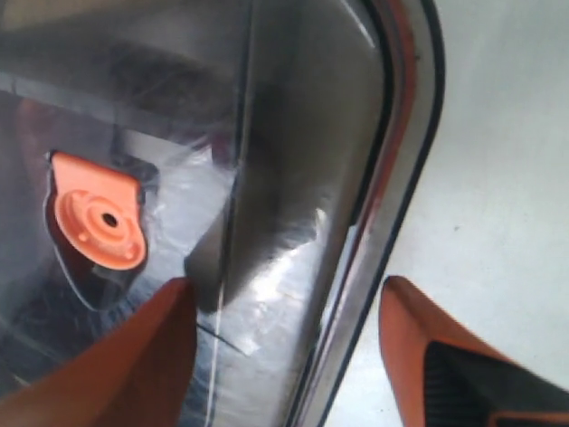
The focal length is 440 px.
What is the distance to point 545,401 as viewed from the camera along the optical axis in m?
0.067

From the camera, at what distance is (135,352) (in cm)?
8.1

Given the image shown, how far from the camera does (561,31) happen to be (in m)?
0.127

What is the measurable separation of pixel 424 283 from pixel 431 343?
92 mm

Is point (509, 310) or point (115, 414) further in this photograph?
point (509, 310)

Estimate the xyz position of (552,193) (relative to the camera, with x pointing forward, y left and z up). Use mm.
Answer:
(144, -85, 7)

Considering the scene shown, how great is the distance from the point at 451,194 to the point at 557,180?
0.104ft

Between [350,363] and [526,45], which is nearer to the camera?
[526,45]

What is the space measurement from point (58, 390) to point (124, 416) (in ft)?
0.036

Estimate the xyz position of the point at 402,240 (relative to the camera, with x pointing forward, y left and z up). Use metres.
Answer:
(0.172, -0.045, -0.010)

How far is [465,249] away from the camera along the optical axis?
0.163 metres

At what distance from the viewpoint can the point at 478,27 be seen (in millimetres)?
135

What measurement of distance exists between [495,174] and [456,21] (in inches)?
2.00

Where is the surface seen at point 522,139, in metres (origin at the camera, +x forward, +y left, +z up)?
(0.142, -0.075, 0.023)

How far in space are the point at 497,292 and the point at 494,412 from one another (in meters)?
0.111

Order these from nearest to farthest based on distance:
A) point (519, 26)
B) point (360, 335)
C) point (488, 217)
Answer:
1. point (519, 26)
2. point (488, 217)
3. point (360, 335)

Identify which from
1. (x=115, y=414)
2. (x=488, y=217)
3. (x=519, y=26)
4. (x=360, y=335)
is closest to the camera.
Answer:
(x=115, y=414)

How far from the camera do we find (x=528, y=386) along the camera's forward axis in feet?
0.234

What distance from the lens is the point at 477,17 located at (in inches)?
5.30

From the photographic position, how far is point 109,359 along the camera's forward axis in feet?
0.260

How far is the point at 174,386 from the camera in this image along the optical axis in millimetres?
104
